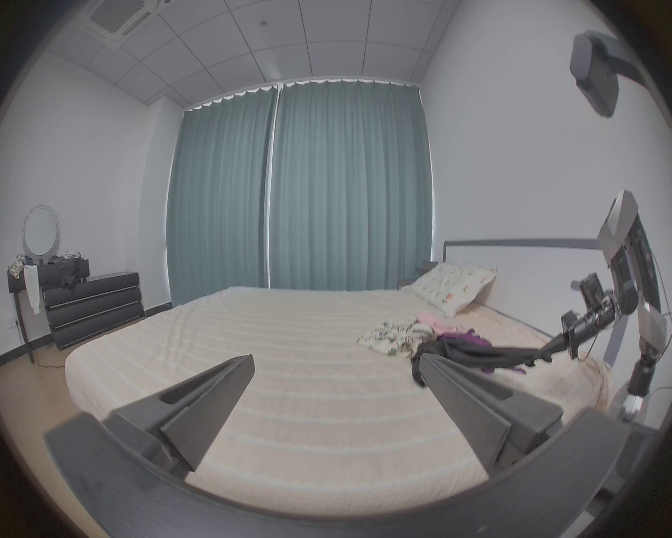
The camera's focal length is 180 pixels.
Comparing the spot at pixel x=182, y=331 with the spot at pixel x=358, y=206, the object at greater depth is the spot at pixel x=358, y=206.
The depth of the spot at pixel x=441, y=143 exceeds that of the spot at pixel x=271, y=307 by 33.1 centimeters.
The picture puts the spot at pixel x=408, y=305 at a depth of 116.3 centimeters.
Measured from the camera, the spot at pixel x=240, y=330 is 75.1 centimeters away.
The spot at pixel x=204, y=199 has a depth from the camera of 184.5 centimeters.
The straight-line distance between the spot at pixel x=240, y=330 and the spot at pixel x=204, y=199 is 196.2 centimeters.
